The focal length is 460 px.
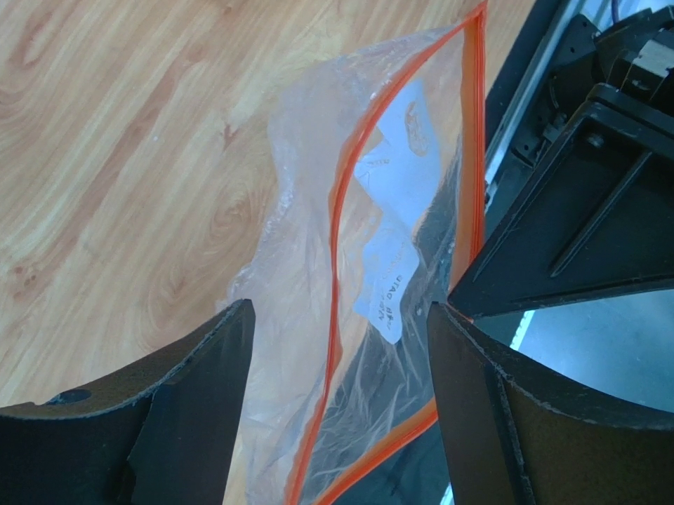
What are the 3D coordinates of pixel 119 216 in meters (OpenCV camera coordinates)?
(-0.176, -0.029, 0.371)

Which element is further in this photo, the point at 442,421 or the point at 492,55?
the point at 492,55

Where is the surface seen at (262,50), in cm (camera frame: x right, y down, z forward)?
(-6.8, -18.3, 41.4)

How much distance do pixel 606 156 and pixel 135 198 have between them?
34.2 centimetres

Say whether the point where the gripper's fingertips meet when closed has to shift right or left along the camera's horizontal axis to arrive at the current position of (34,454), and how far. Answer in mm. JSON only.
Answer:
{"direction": "left", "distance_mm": 33}

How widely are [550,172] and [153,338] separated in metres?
0.332

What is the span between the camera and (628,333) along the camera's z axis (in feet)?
1.815

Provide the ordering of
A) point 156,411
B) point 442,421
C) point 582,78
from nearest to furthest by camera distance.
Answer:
point 156,411 → point 442,421 → point 582,78

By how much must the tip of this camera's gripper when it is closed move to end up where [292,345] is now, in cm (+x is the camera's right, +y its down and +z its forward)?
(-4.1, 6.4, 26.3)

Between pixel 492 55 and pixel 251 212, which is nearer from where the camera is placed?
pixel 251 212

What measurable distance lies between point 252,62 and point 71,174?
18.0 cm

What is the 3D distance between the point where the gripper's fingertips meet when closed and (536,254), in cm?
7.1

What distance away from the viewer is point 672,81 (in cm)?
12.5

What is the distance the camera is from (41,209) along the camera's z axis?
1.157 feet

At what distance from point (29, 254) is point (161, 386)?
339 millimetres

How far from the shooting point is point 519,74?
1.692ft

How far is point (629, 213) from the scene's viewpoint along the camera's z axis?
142mm

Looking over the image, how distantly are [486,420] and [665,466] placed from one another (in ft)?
0.149

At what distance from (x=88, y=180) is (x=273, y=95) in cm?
17.2

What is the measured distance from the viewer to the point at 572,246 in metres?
0.148

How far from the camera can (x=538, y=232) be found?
155 millimetres

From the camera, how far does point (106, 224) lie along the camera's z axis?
367mm

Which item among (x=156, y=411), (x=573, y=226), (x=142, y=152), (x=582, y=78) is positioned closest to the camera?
(x=156, y=411)

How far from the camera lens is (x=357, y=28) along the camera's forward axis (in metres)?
0.446

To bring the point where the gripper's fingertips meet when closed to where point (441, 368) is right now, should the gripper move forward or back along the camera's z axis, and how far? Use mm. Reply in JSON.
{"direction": "back", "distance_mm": 23}

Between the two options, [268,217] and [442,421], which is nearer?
[442,421]

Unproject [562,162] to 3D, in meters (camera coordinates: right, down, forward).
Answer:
(0.074, -0.030, 0.148)
